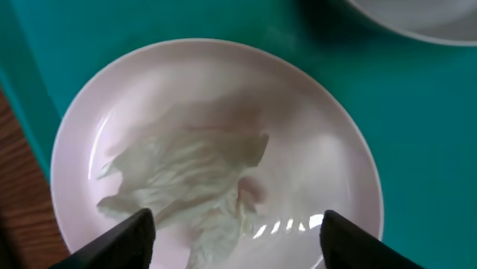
Question: If I'm looking through this camera, how far away is the crumpled white napkin @ (187, 175)?
Answer: 5.8 inches from the camera.

